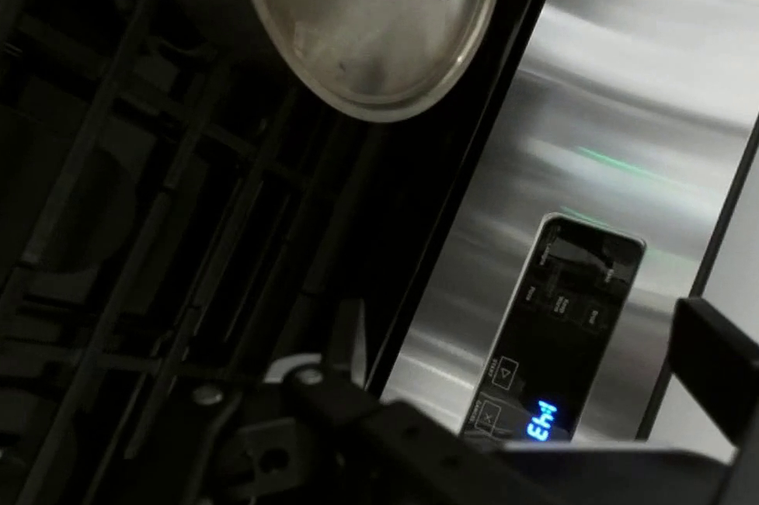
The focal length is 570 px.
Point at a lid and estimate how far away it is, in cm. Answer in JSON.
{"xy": [385, 46], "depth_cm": 29.0}
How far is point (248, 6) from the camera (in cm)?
23.0
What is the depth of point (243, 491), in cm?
11.2
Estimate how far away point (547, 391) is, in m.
0.36
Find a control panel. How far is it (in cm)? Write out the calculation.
Pixel: (571, 319)
Edges: (503, 319), (602, 358)
Size in pixels = √((602 - 503)² + (358 - 319)²) = 106 px
True size ≈ 6.6 cm
Distance from the camera = focal length · true size / size in pixels = 570 · 6.6 / 106 = 35.5 cm
